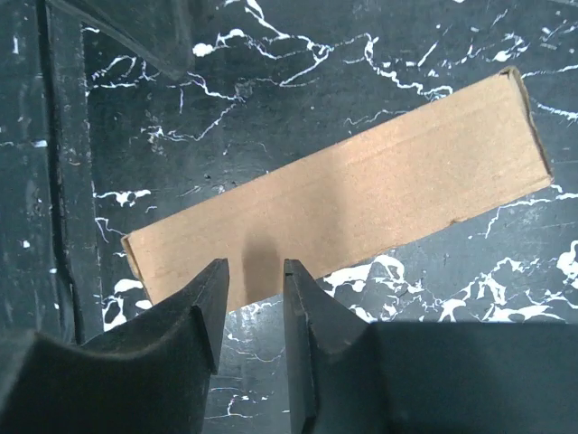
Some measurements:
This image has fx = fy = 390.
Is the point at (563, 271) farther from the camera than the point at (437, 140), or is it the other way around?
point at (563, 271)

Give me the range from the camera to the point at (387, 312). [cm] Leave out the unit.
26.6

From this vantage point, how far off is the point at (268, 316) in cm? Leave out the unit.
27.3

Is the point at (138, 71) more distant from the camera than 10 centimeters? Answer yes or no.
yes

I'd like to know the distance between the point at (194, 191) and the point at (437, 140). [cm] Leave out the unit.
17.6

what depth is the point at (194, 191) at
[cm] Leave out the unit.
27.9

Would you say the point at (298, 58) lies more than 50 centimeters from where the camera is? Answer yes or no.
no

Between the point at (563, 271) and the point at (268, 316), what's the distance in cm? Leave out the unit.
19.4

